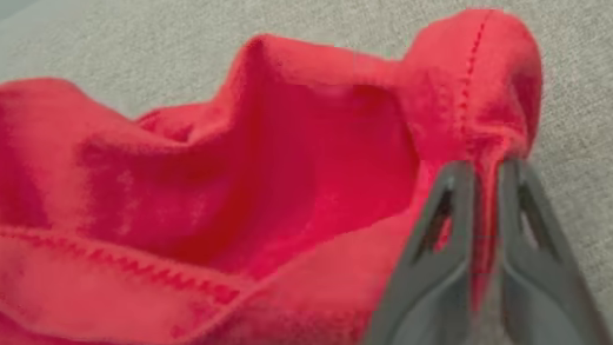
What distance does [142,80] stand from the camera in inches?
10.10

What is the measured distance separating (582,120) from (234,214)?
9.0cm

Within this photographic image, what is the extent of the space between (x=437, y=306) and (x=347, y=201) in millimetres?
73

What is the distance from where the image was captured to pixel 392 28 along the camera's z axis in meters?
0.20

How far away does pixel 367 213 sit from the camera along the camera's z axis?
142mm

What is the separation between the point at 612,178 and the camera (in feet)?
0.41

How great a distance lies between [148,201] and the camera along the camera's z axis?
0.15 m

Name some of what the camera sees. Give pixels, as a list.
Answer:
- red hem [466,85]

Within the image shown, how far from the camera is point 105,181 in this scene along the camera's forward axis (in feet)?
0.48

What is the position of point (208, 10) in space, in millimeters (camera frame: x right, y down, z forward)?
(-41, -71, 268)

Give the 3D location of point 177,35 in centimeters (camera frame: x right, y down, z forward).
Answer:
(-5.3, -5.8, 26.6)

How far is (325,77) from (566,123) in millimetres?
63

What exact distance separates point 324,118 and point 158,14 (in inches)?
7.07

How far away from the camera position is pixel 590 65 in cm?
14.5

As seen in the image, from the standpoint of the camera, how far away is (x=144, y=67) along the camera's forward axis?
264 mm
